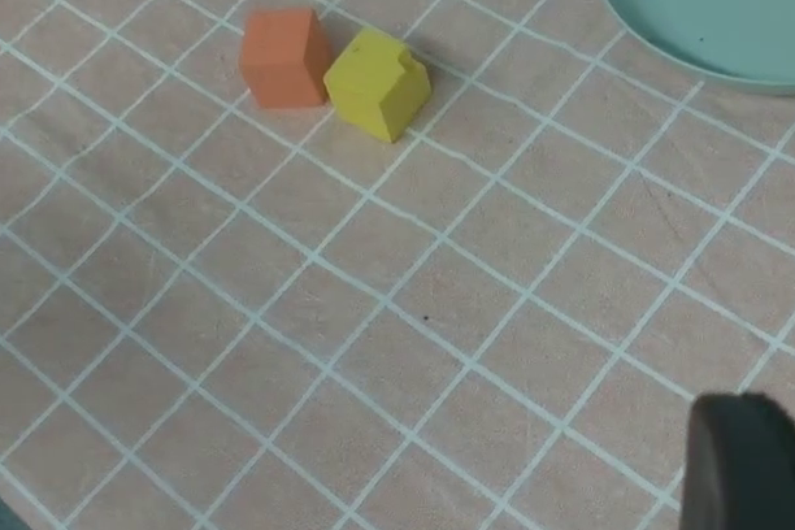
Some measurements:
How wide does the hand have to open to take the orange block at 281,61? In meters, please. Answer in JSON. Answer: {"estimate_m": 0.047}
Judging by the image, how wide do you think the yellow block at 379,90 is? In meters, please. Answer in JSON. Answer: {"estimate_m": 0.045}
